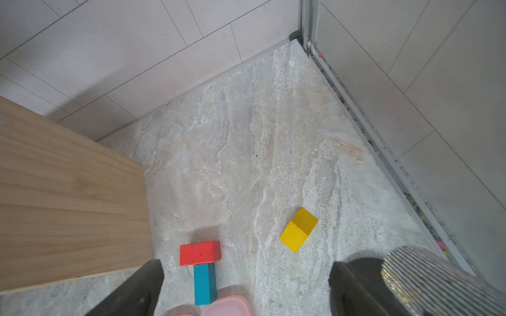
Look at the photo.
Prompt: To line the hand up with the blue block at 204,273, how far left or right, and how far up or down? [metres]
Response: left: 0.06 and down: 0.17

Prompt: In gripper-forward terms, how far away is the blue block at 204,273 from the tips? [metres] Number only.
Response: 0.11

Prompt: does the tool need to go right to center on the red block at 203,252
Write 1 for yes and 0 for no.
Response: 0

